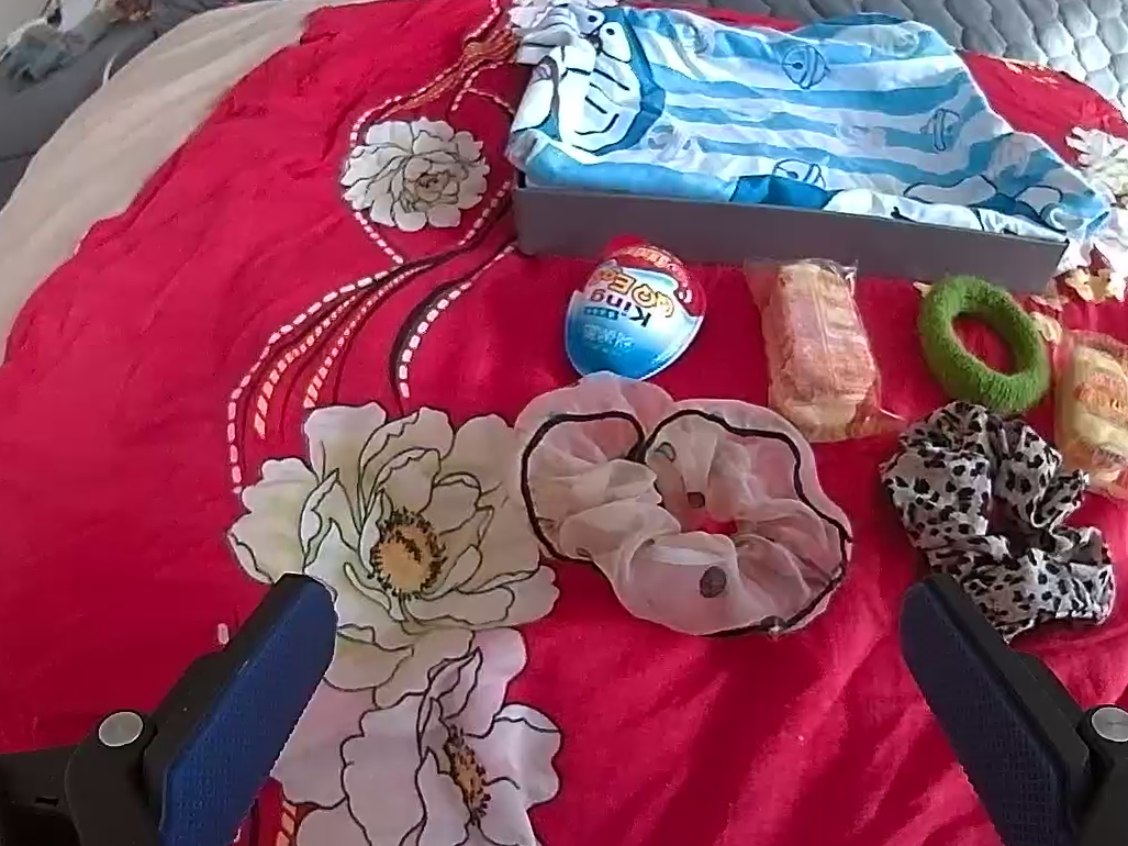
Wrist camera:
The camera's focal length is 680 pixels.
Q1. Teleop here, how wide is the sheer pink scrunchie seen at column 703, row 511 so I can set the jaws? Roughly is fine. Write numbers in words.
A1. seven centimetres

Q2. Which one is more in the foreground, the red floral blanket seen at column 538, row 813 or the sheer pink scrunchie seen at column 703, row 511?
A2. the red floral blanket

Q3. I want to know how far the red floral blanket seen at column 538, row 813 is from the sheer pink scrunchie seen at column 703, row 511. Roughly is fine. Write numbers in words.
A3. eleven centimetres

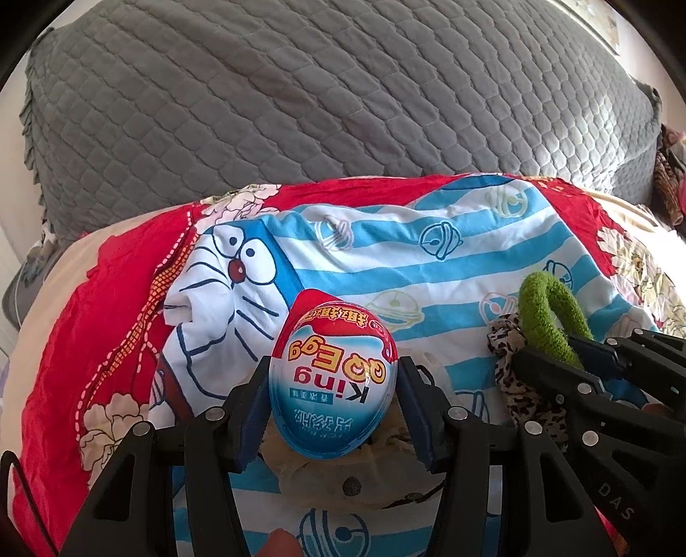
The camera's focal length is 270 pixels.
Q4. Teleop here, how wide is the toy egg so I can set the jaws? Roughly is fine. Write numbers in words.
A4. five centimetres

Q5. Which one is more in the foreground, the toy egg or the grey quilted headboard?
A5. the toy egg

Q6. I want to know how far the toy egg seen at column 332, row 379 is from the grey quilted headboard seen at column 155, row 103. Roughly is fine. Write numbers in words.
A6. forty-seven centimetres

